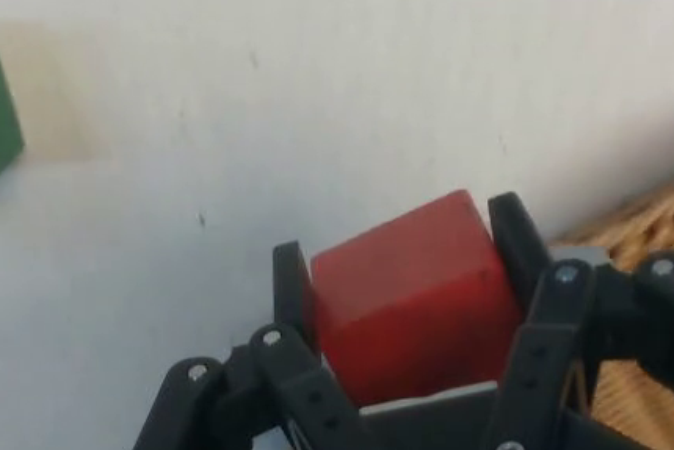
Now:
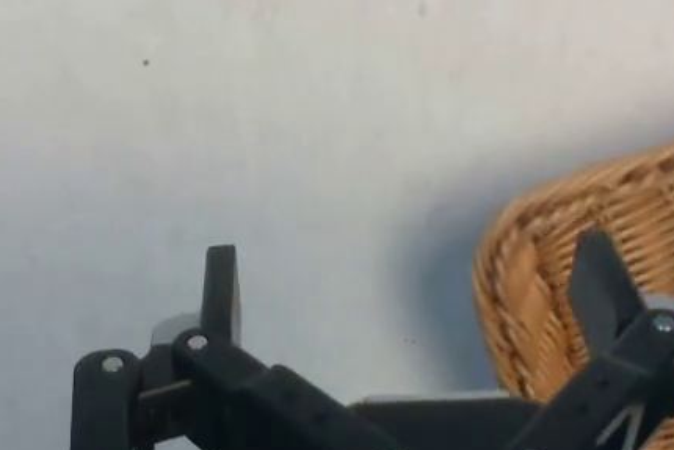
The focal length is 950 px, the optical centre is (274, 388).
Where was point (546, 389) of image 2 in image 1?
out of view
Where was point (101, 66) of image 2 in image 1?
out of view
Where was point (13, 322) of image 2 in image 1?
out of view
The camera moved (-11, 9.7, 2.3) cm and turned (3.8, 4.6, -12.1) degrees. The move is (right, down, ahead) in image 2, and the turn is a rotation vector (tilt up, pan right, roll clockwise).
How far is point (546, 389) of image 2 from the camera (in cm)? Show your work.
Same point in image 1: out of view, so can't triangulate
Depth by eye ~ 40.7 cm
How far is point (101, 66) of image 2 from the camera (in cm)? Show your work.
Same point in image 1: out of view, so can't triangulate
Depth by eye ~ 39.9 cm
